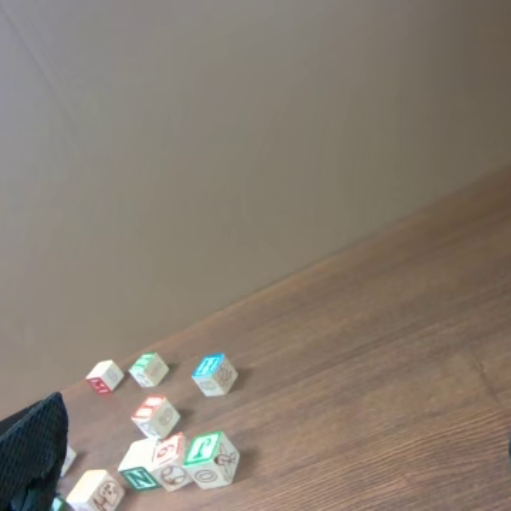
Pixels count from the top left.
Input: With the gripper opened to 0.9 inches, will the airplane cube at column 213, row 375 fit between the fingers? Reply YES or NO.
Output: NO
Input: Depth reading at the airplane cube at column 213, row 375?
Output: approx. 18 inches
